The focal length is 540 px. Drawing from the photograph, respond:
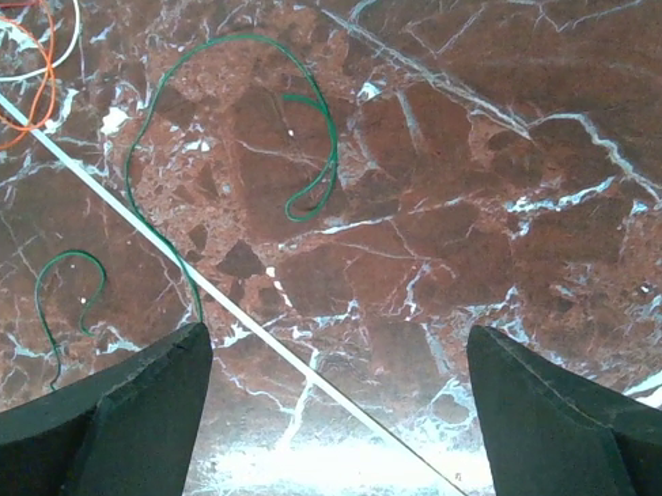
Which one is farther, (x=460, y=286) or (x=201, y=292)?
(x=201, y=292)

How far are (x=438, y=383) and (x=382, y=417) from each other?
0.039 metres

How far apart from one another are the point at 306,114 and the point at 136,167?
12.0cm

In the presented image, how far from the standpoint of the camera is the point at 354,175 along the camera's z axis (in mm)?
308

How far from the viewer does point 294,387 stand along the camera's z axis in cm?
32.1

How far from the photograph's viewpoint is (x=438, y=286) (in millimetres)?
295

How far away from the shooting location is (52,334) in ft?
1.223

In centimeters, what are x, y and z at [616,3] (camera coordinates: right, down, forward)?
(14.3, -12.2, 26.7)

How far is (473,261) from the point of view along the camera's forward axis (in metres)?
0.289

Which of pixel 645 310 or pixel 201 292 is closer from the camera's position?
pixel 645 310

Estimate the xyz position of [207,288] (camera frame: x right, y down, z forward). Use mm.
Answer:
(-78, 26, 337)

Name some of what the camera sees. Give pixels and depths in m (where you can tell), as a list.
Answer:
- tabletop (556,212): 0.276 m
- zip tie (216,287)

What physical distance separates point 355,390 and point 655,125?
0.212 m

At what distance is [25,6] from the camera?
0.373 meters

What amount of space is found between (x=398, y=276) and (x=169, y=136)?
170mm

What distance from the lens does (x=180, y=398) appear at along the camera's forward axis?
0.394 ft

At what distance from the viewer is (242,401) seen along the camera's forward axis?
1.085 feet

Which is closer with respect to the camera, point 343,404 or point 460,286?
point 460,286
